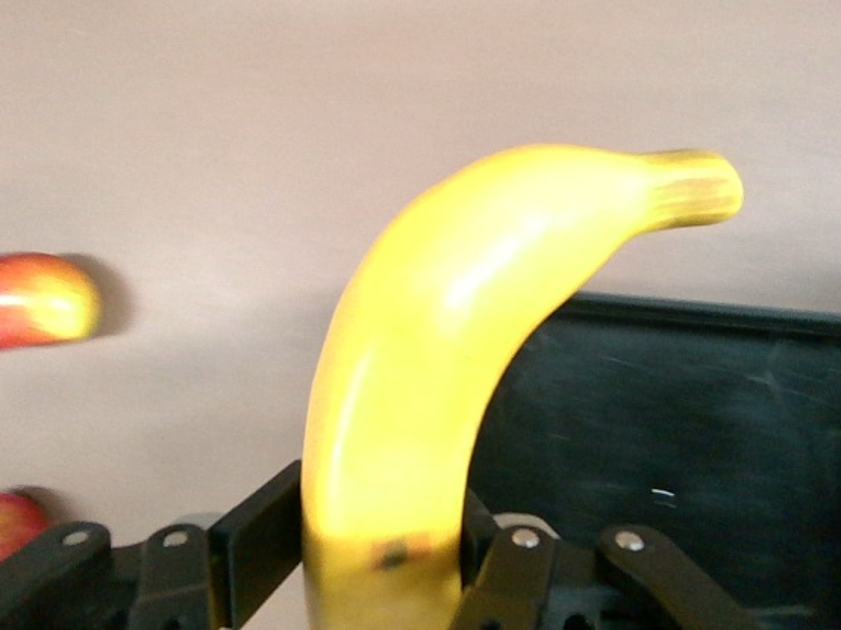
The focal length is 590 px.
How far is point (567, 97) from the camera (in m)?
0.36
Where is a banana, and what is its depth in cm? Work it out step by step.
Pixel: (481, 259)
Edge pixels: (306, 587), (608, 151)
Size in the image = √((608 − 306)² + (587 − 151)²) = 530 px
True size ≈ 11.4 cm
Depth = focal length × true size / size in the image = 590 × 11.4 / 530 = 12.7 cm
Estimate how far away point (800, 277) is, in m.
0.34
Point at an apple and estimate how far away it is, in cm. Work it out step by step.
Pixel: (15, 299)
Edge pixels: (4, 254), (15, 347)
Size in the image = √((15 − 4)² + (347 − 254)²) = 94 px
True size ≈ 6.1 cm
Depth = focal length × true size / size in the image = 590 × 6.1 / 94 = 38.3 cm
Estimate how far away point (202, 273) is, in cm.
40.1
